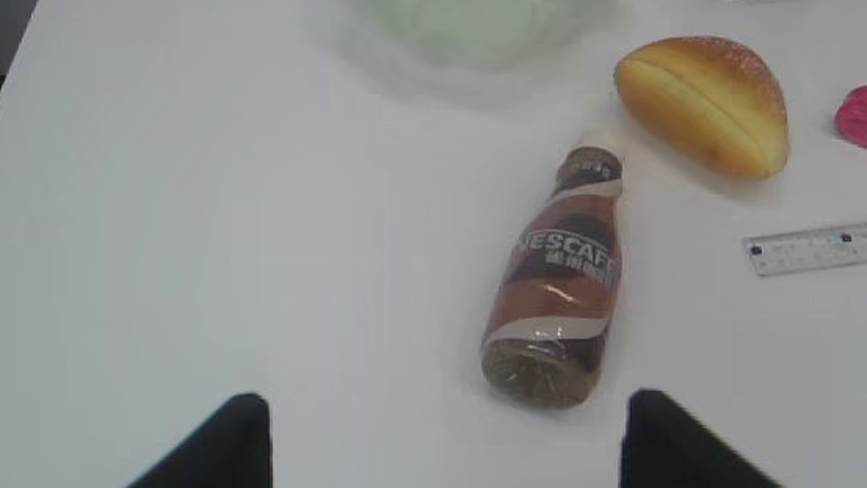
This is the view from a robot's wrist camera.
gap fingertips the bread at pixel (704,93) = 38 centimeters.
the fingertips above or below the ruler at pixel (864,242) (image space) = Below.
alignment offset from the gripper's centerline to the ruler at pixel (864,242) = Right 24 centimeters / down 8 centimeters.
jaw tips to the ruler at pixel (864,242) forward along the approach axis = 31 centimeters.
